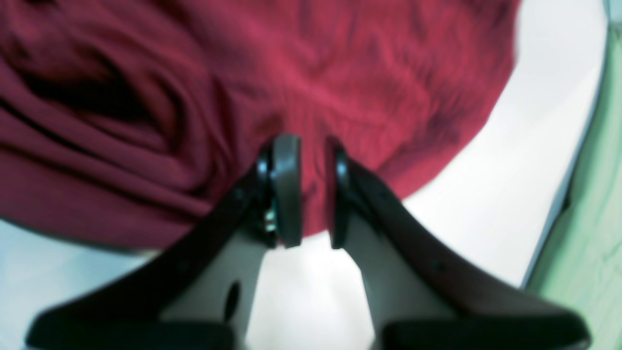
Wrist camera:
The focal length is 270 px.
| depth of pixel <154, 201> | 11.0 cm |
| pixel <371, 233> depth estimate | 7.4 cm |
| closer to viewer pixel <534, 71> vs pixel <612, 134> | Pixel <534, 71> |
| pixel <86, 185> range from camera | 10.1 cm |
